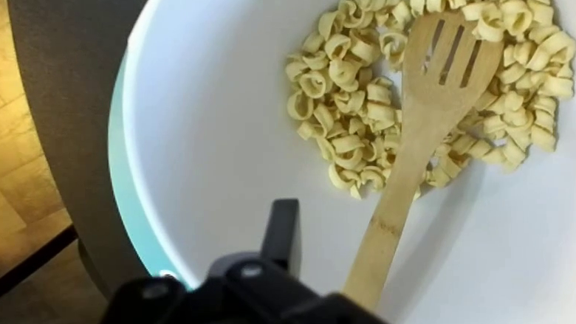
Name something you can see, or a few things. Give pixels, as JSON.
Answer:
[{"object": "wooden spoon", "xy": [416, 140]}]

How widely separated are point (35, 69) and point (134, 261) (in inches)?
7.68

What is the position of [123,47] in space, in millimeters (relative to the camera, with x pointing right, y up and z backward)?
(-130, 92, -454)

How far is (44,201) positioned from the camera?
64.32 inches

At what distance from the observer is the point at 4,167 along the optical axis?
161.6 cm

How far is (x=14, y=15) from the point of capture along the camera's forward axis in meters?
0.467

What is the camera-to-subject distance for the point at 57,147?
511mm

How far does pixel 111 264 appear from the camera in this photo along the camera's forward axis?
1.817 ft

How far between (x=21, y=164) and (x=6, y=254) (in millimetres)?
344

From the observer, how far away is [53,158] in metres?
0.518

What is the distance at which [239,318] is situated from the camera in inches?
4.16

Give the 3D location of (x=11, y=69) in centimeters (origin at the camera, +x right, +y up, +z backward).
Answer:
(-69.4, 23.5, -146.6)

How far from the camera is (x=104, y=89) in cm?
47.4
